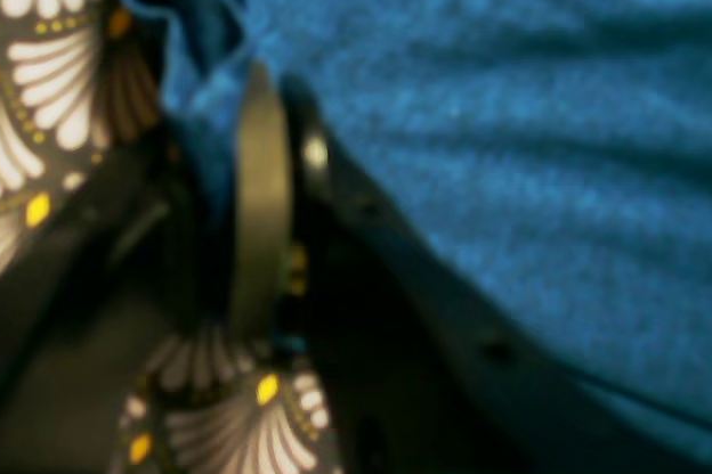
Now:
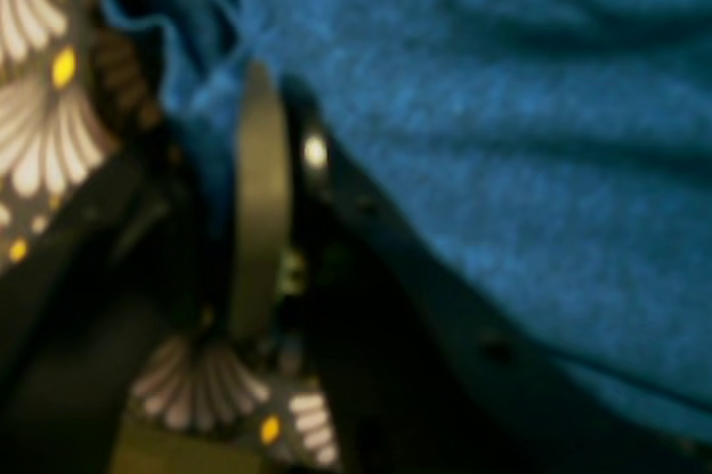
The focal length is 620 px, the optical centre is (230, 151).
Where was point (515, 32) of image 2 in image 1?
moved
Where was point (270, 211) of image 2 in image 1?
moved
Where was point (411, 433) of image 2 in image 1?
on the gripper
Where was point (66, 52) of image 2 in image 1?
out of view
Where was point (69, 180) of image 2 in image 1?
out of view
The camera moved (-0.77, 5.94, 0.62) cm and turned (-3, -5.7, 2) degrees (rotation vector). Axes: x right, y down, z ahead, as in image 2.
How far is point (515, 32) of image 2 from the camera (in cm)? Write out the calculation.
Same point in image 1: it moved, so can't triangulate
Depth by eye ≈ 11.8 cm
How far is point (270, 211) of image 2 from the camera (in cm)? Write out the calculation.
Same point in image 1: it moved, so can't triangulate
Depth by eye ≈ 9.2 cm
